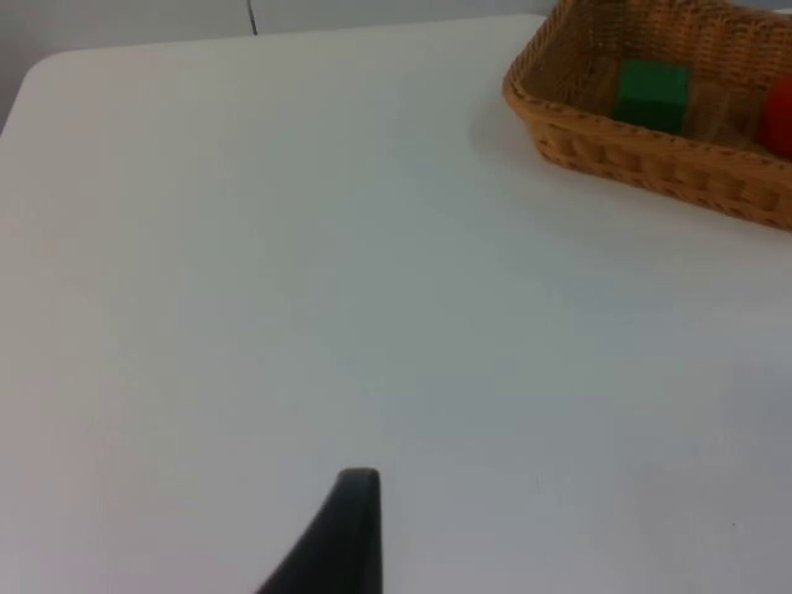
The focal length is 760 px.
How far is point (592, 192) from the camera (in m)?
0.577
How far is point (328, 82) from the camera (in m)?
0.684
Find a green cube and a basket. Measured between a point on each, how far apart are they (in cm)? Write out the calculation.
Green cube: at (652, 87), depth: about 55.2 cm
Basket: at (562, 81), depth: about 62.5 cm
Gap in the image plane: about 5.6 cm
Depth gap = 62.5 - 55.2 = 7.3 cm
Straight-line distance = sqrt(gap in the image plane^2 + depth gap^2) = sqrt(5.6^2 + 7.3^2) = 9.2 cm
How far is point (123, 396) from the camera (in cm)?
47.5
